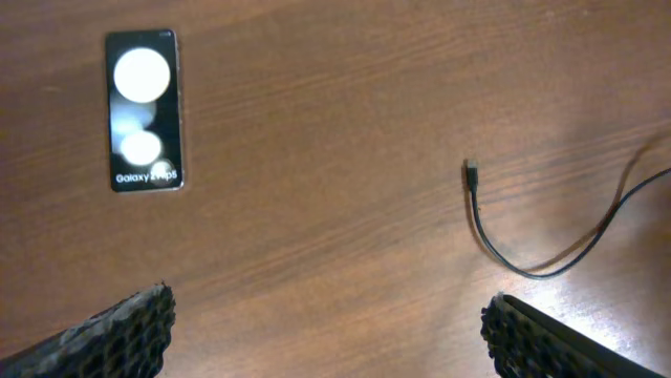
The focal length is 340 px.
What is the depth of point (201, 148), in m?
0.35
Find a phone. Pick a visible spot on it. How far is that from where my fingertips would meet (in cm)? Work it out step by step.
Where the fingertips would meet: pixel (332, 310), depth ≈ 9.5 cm
Phone: pixel (141, 51), depth ≈ 35.0 cm
Forward = object depth − fingertip depth = 35.0 − 9.5 = 25.5 cm
Right of the fingertips ≈ -20.1 cm
Down from the fingertips ≈ -17.6 cm
Distance = √(forward² + right² + down²) = √(25.5² + (-20.1)² + (-17.6)²) = 36.9 cm
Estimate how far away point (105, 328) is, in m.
0.07
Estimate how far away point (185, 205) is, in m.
0.35
